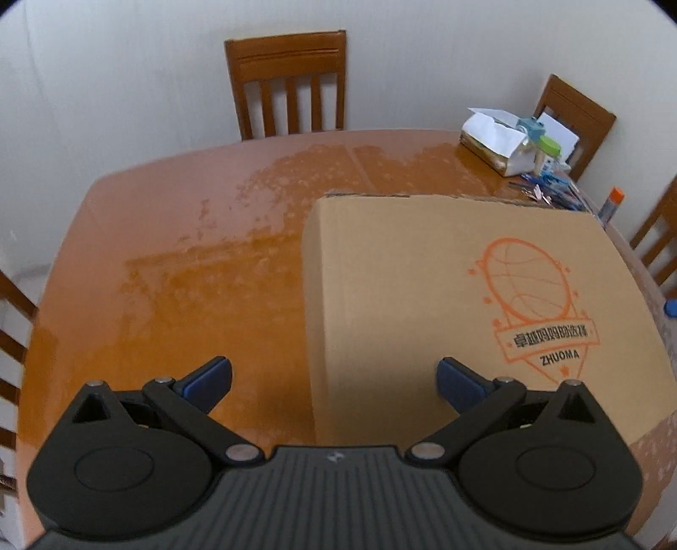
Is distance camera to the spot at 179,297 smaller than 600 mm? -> yes
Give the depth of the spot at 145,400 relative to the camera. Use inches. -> 3.2 in
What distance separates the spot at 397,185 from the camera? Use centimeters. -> 44.1 cm
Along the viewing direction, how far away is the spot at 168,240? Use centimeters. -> 36.0 cm
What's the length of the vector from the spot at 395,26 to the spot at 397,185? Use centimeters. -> 83.9 cm
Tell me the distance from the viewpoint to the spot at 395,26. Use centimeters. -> 80.2 cm
